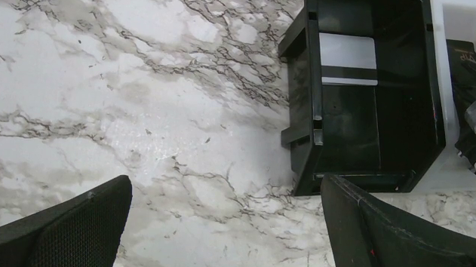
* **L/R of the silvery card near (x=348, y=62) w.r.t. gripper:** Right
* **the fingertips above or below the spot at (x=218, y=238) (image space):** Above
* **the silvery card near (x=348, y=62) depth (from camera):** 34 centimeters
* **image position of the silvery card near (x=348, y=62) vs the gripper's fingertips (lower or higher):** Higher
